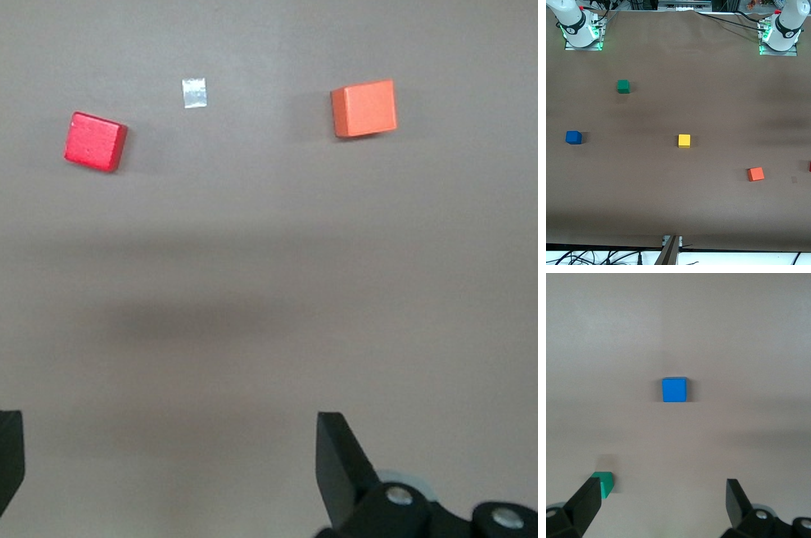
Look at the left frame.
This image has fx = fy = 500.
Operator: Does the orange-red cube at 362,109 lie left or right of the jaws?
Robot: Pretty sure it's right.
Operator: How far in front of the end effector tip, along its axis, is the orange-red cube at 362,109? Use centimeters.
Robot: 35.2 centimeters ahead.
